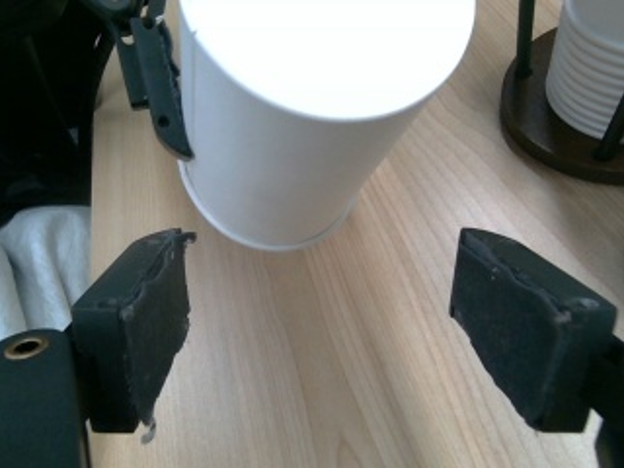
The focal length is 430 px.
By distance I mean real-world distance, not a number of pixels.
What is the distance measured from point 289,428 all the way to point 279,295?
0.064m

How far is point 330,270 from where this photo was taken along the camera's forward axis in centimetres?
21.8

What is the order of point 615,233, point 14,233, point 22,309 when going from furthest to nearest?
point 14,233, point 22,309, point 615,233

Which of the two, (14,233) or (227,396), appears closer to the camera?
(227,396)

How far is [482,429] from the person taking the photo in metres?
0.166

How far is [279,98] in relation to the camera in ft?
0.305

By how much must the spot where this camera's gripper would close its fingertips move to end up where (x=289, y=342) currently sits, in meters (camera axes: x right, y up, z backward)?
(-0.013, -0.046, -0.092)

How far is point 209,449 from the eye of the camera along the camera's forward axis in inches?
7.45

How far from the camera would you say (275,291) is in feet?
0.724

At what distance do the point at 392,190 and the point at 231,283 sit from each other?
4.01 inches

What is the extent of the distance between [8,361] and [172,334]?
0.032m

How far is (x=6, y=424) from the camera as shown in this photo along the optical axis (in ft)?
0.158

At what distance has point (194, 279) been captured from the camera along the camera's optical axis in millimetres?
239

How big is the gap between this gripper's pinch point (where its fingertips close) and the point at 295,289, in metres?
0.109

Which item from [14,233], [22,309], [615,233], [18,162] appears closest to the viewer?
[615,233]

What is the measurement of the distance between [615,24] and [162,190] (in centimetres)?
25.0

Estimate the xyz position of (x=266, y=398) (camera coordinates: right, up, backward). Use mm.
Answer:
(-21, -76, -194)

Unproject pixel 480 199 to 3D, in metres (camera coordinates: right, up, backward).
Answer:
(0.083, 0.017, -0.215)

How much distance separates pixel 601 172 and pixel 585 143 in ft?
0.053

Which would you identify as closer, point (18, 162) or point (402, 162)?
point (402, 162)

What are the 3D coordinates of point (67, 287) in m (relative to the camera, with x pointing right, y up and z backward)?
(-0.155, -0.034, -0.258)

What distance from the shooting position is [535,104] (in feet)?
0.724

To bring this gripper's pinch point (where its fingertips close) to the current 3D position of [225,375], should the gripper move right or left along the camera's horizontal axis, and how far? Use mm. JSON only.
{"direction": "left", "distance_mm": 44}

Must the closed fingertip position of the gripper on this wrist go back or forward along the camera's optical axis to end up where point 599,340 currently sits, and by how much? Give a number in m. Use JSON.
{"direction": "back", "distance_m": 0.045}

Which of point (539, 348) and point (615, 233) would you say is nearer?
point (539, 348)

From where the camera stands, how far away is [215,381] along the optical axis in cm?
20.5

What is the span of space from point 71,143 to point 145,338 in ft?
1.085
